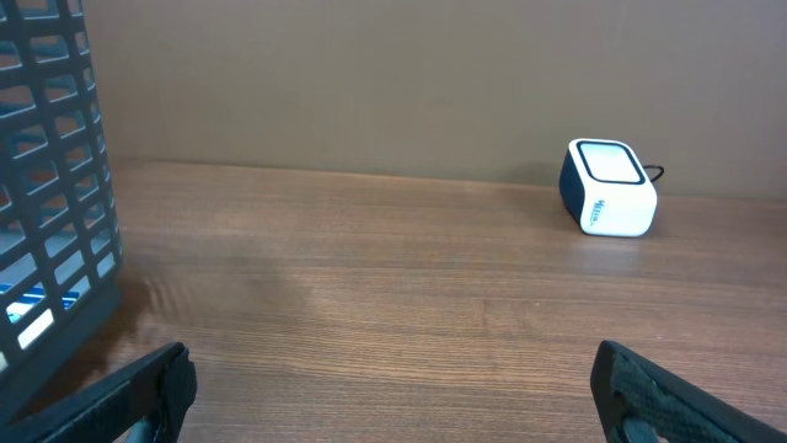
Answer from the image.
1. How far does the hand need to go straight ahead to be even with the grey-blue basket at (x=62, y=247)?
6.2 inches.
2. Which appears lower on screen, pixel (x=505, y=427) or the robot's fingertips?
Pixel (x=505, y=427).
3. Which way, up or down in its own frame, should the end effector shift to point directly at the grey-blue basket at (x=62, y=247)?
Down.
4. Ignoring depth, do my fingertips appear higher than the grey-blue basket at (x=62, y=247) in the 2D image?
No.
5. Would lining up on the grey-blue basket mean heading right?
No.
